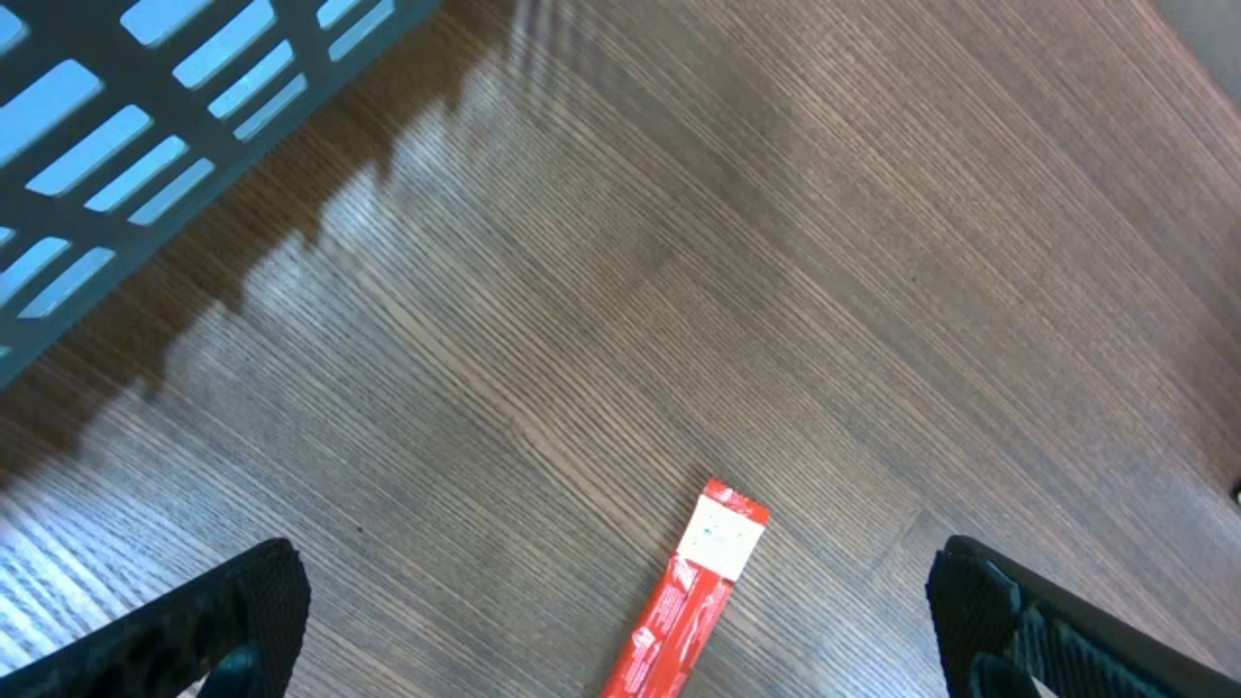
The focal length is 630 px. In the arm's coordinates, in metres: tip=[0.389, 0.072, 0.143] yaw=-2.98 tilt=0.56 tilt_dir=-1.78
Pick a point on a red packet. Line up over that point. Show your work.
Red packet: at (730, 516)
Where the gripper would land: (531, 459)
Gap right in the image ≈ 0.079 m
Gap up in the image ≈ -0.023 m
Image right, in the arm's axes = (cos(yaw), sin(yaw)) = (cos(-2.98), sin(-2.98)) = (-0.987, -0.161)
Image up, in the arm's axes = (-sin(yaw), cos(yaw)) = (0.161, -0.987)
Move = gap right · image right + gap up · image up = 0.079 · (-0.987, -0.161) + (-0.023) · (0.161, -0.987) = (-0.082, 0.010) m
New position = tip + move = (0.389, 0.072) + (-0.082, 0.010) = (0.307, 0.082) m
Distance to move = √((-0.082)² + 0.010²) = 0.083 m
Lined up already (within 0.02 m)? 0.083 ≥ 0.02, so no
